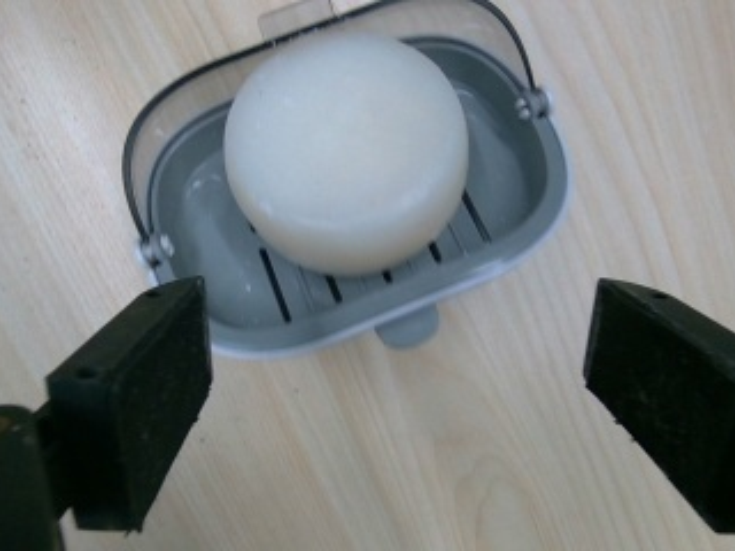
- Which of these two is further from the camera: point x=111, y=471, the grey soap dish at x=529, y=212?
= grey soap dish at x=529, y=212
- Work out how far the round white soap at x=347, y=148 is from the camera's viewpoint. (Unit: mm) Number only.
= 141
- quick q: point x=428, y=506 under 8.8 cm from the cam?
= no
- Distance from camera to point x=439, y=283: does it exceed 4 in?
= yes
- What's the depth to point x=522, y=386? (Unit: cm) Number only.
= 21.7
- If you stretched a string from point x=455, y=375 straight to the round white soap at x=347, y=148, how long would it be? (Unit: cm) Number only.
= 11.4
